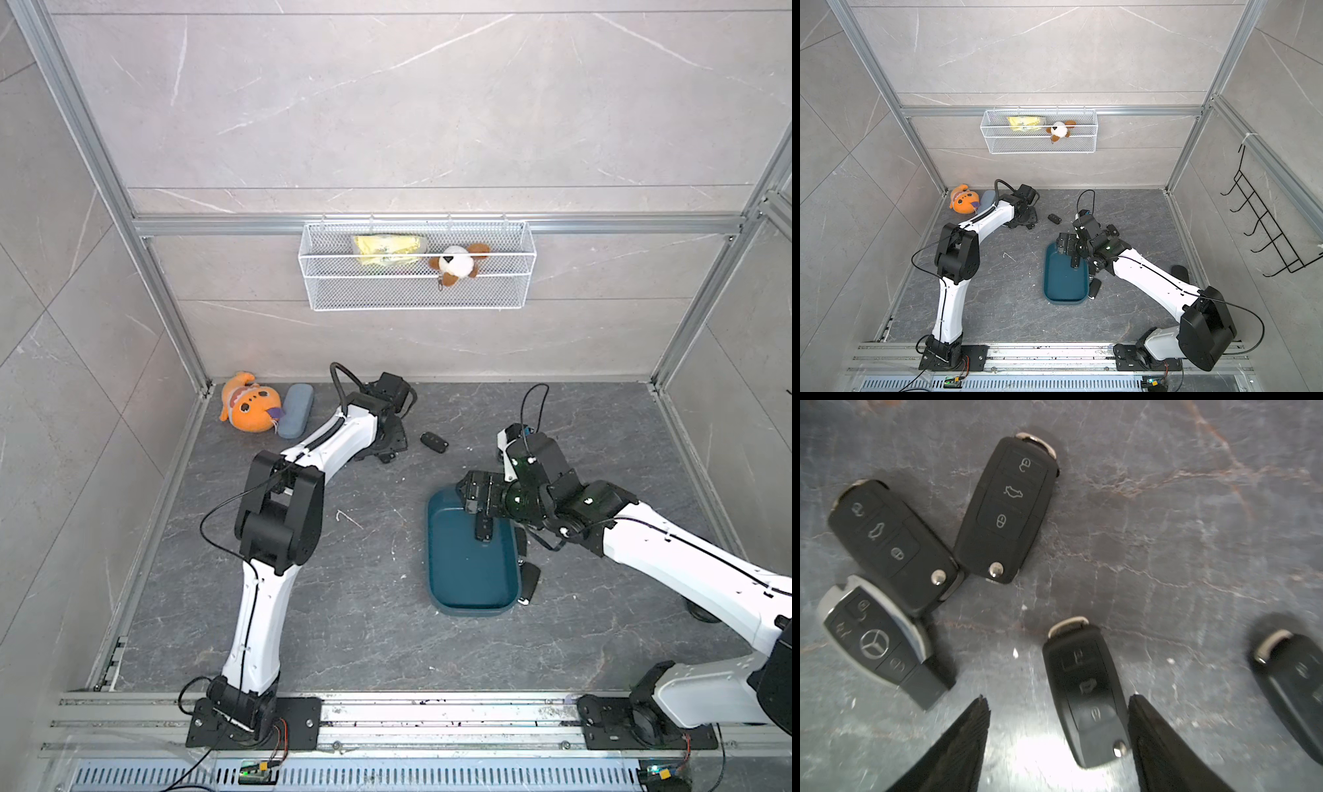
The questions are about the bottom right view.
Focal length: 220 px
| the car key seen at 1088,698 width estimate | 1.3 inches. |
| sensor-to-car key seen at 1088,698 distance | 4.1 inches. |
